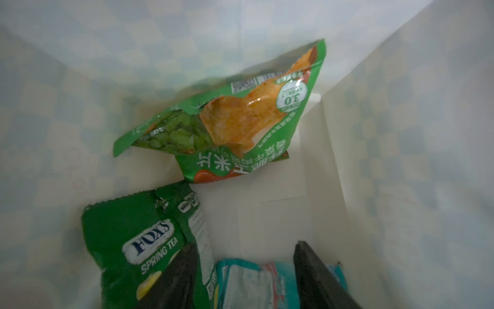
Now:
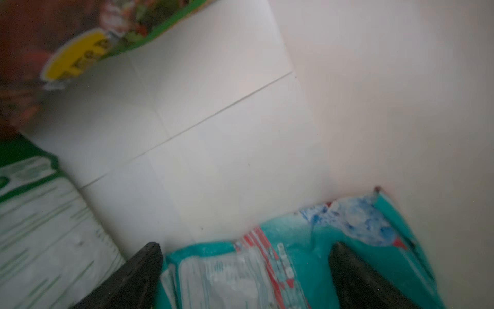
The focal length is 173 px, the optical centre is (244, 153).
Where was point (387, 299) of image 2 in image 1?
on the gripper
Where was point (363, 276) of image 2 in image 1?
on the gripper
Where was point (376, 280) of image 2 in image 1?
on the gripper
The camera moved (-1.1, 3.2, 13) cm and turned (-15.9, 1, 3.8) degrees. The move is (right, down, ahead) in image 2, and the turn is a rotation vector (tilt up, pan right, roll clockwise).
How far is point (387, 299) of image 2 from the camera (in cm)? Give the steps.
In image 1: it moves with the camera, so can't triangulate
Estimated depth ≈ 5.9 cm
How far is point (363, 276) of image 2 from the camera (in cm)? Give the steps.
In image 1: it moves with the camera, so can't triangulate
Estimated depth ≈ 7.0 cm
